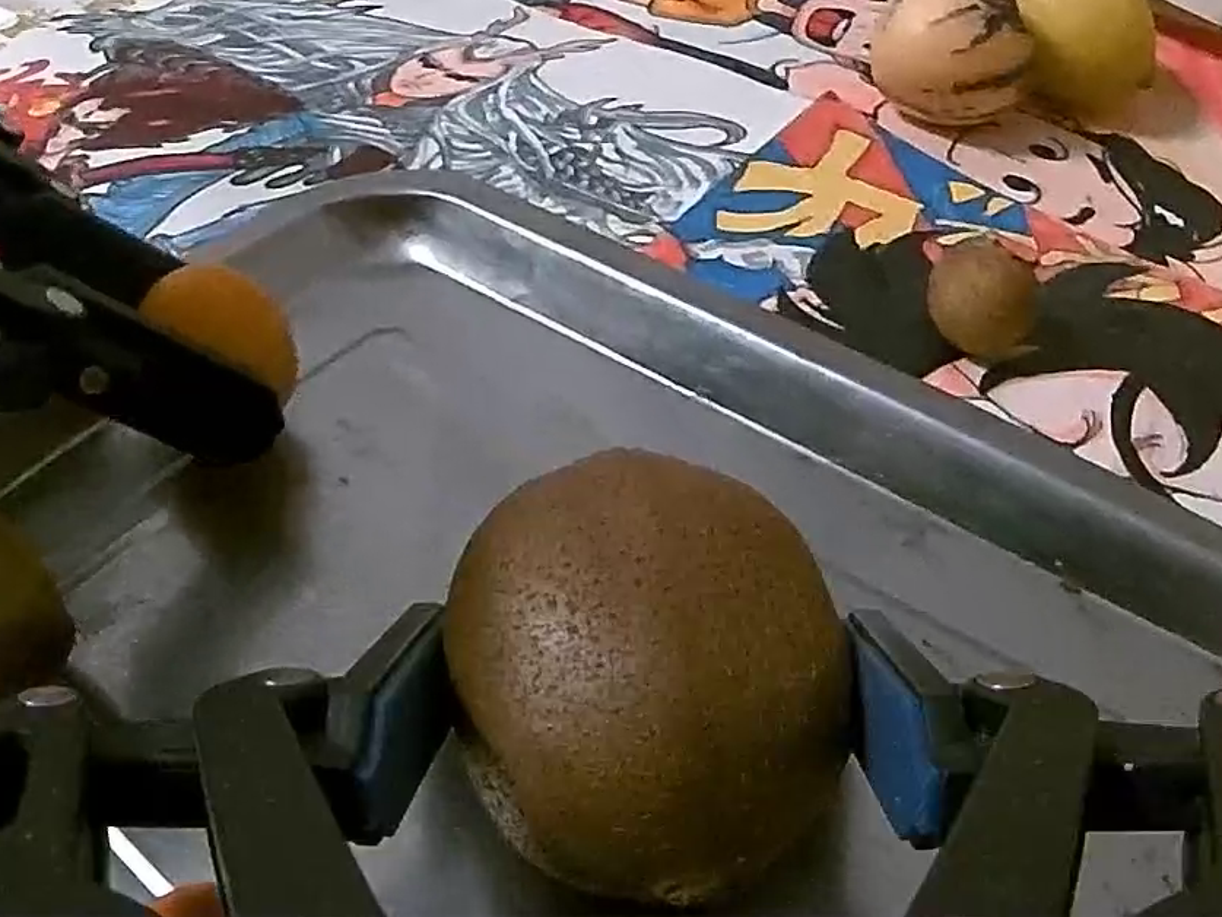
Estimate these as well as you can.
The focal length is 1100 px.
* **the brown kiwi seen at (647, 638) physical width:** 47 mm
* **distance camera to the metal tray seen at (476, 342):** 241 mm
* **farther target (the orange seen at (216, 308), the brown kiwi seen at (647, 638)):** the orange
